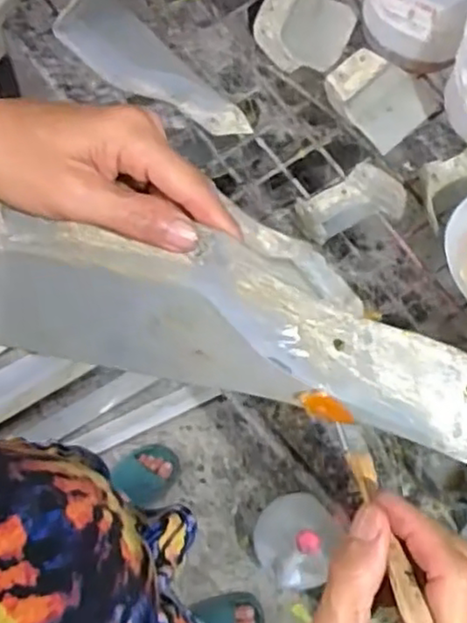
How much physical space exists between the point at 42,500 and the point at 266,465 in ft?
3.708

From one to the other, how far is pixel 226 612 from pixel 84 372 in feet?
2.062

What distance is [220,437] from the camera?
5.082ft

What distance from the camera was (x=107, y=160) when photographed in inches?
11.81

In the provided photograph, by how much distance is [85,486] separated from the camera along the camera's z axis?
0.498 m

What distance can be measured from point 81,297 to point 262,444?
1233 mm

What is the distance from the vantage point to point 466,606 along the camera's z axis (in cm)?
25.4

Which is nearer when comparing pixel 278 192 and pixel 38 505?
pixel 38 505

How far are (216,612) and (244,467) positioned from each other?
1.030ft

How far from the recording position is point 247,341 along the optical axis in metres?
0.342

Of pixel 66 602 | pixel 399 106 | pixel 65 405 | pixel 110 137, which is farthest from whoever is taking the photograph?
pixel 65 405

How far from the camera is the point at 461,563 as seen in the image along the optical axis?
0.262 metres

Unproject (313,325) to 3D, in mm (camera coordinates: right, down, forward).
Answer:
(39, 7, 325)

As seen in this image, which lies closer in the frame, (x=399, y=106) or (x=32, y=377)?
(x=399, y=106)

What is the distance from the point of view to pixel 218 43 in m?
0.942

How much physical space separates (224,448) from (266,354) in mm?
1236

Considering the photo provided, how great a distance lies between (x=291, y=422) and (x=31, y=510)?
1149mm

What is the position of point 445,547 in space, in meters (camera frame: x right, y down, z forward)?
(0.085, 0.094, 0.265)

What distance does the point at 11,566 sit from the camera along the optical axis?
37.5 cm

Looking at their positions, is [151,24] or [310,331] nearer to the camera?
[310,331]

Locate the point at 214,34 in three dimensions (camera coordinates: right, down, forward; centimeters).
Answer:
(-2.6, -38.3, 94.3)

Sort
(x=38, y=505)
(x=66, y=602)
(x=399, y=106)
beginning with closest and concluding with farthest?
(x=66, y=602) → (x=38, y=505) → (x=399, y=106)

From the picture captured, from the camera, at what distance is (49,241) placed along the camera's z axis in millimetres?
344
